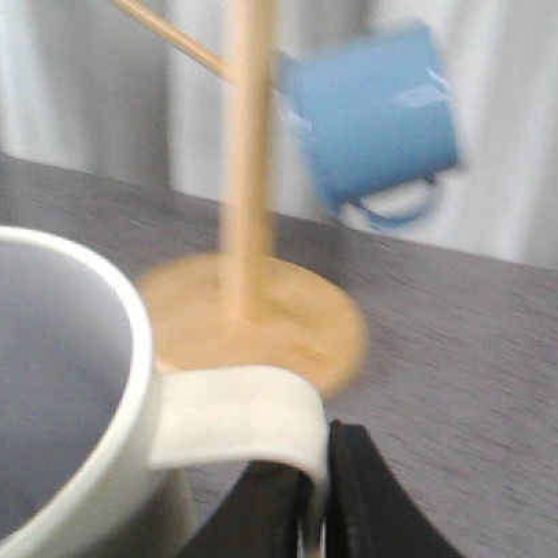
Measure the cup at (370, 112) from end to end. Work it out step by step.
True size ≈ 9.1 cm
Edge pixels: (350, 43), (403, 223)
Size in pixels = √((403 − 350)² + (223 − 43)²) = 188 px
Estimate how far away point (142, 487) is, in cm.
10.6
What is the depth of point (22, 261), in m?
0.138
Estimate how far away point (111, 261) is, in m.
0.421
